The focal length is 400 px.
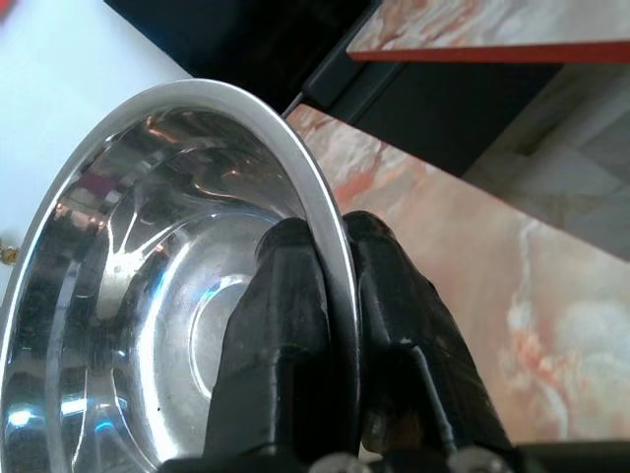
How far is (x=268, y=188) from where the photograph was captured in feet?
0.402

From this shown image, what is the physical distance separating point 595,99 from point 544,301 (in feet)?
3.141

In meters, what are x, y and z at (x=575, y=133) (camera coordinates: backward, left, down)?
(-0.886, -0.589, -0.222)

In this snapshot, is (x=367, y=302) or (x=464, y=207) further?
(x=464, y=207)

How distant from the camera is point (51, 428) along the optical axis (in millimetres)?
132

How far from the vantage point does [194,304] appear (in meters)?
0.146

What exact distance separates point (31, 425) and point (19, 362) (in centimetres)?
2.1

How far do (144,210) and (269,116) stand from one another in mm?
80

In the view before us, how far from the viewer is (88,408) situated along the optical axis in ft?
0.454

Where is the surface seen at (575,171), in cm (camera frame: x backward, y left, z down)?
(-85.5, -56.8, -13.0)

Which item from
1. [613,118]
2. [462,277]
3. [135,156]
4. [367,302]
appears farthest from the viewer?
[613,118]

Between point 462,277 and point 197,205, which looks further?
point 462,277

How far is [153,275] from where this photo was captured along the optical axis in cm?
15.1

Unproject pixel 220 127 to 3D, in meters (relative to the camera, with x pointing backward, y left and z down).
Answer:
(-0.108, 0.026, -0.028)

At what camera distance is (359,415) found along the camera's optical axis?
6.4 cm

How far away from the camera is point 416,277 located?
66mm

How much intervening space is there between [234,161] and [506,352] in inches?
5.39

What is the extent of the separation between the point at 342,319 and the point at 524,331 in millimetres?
134

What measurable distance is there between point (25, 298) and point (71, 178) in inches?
1.78

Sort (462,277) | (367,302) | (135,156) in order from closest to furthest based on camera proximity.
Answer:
(367,302) → (135,156) → (462,277)

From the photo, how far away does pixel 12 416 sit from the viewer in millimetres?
129

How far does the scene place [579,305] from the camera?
0.507 ft

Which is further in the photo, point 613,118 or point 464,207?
point 613,118
